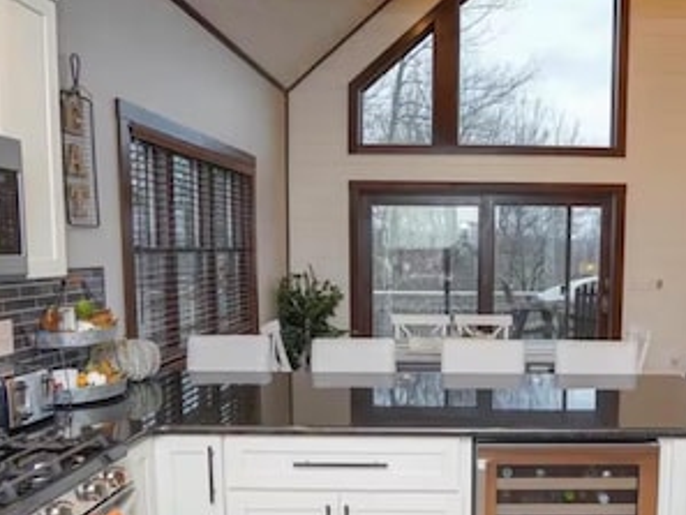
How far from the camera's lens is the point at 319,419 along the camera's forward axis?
2357 mm

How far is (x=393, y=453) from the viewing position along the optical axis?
224 cm

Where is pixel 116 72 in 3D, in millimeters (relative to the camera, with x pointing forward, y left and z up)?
(3357, 954, 803)

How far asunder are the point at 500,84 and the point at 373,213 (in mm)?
1704

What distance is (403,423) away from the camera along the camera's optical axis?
2259 mm

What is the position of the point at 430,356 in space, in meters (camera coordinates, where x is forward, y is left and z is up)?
(5.04, -0.67, -0.74)

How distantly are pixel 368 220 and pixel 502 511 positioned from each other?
452cm

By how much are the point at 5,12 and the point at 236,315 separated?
304 centimetres

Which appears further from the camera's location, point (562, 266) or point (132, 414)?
point (562, 266)

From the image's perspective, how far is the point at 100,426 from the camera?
2295 millimetres

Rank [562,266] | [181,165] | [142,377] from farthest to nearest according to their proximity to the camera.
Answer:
1. [562,266]
2. [181,165]
3. [142,377]

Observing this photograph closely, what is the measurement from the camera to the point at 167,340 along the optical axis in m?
3.91

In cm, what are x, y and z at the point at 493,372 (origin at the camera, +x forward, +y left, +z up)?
(315, -72, -55)

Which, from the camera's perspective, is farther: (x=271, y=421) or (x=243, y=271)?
(x=243, y=271)

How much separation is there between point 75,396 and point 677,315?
214 inches

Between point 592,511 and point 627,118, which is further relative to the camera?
point 627,118

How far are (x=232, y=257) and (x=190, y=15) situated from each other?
1.64m

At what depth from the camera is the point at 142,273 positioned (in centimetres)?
361

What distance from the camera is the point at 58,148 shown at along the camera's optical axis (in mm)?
2543

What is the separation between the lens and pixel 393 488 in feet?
7.36

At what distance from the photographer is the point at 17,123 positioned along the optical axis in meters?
2.31

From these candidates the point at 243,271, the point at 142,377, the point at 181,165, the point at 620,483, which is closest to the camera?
the point at 620,483

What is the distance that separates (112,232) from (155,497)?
4.31 ft
